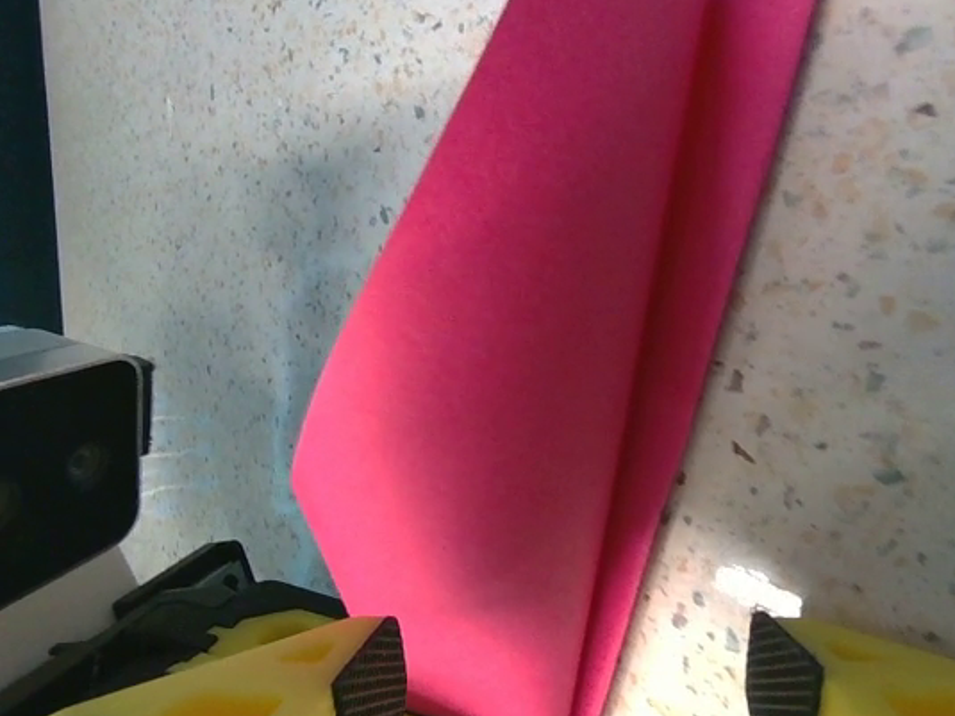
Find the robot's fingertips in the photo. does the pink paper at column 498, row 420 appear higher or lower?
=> higher
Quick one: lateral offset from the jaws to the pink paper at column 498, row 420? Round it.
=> 0.01 m left
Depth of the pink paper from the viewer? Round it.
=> around 0.10 m
